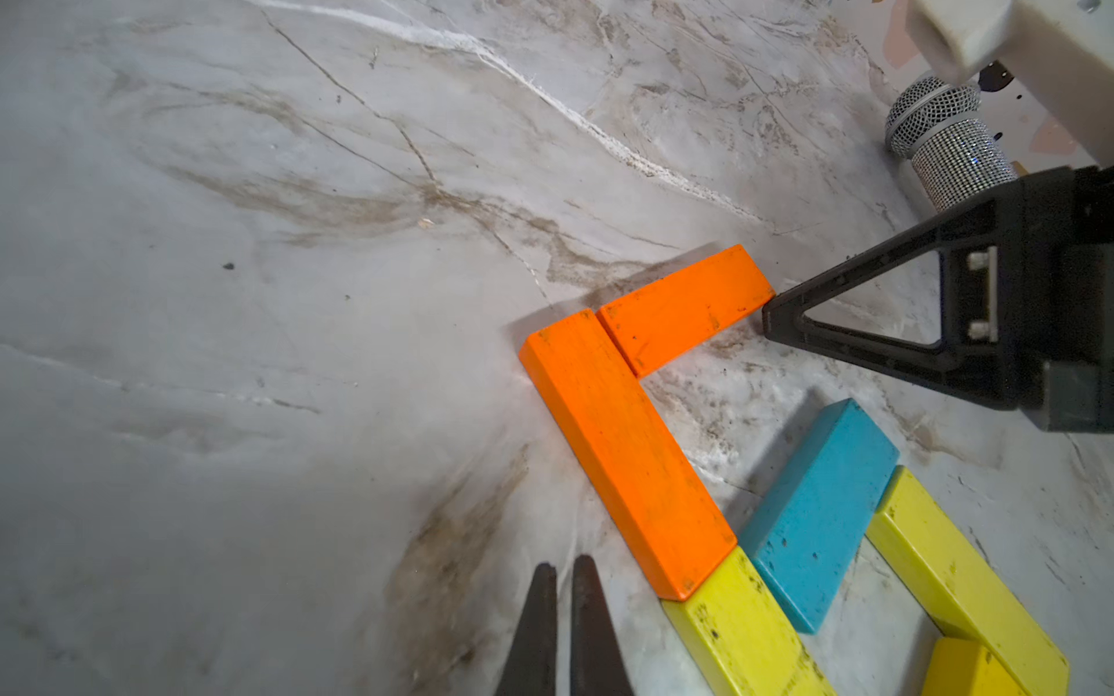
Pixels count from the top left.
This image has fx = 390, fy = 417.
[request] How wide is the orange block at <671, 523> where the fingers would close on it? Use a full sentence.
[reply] The physical width of the orange block at <671, 523> comes out to 0.030 m.
